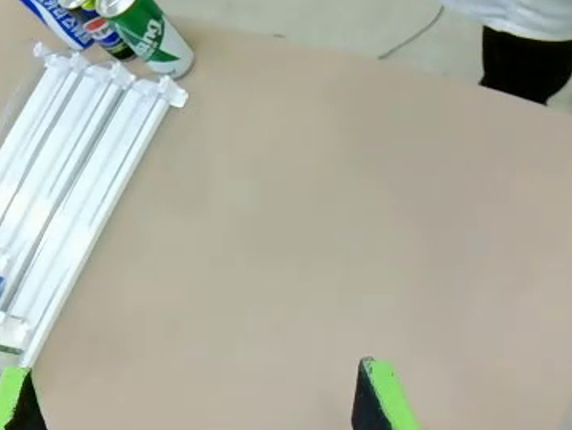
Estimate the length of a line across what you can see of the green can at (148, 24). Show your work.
Actual span: about 4.6 cm
Edge pixels: (129, 43), (162, 13)
Span in pixels = sqrt((162 - 129)^2 + (43 - 13)^2) = 45 px
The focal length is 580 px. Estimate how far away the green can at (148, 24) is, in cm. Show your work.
Distance from the camera = focal length * actual span / span in pixels = 580 * 4.6 / 45 = 59.3 cm
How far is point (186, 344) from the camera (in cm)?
53.8
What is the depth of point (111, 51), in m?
0.690
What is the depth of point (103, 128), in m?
0.667
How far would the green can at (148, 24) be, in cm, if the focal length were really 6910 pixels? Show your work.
Distance from the camera = focal length * actual span / span in pixels = 6910 * 4.6 / 45 = 706.4 cm
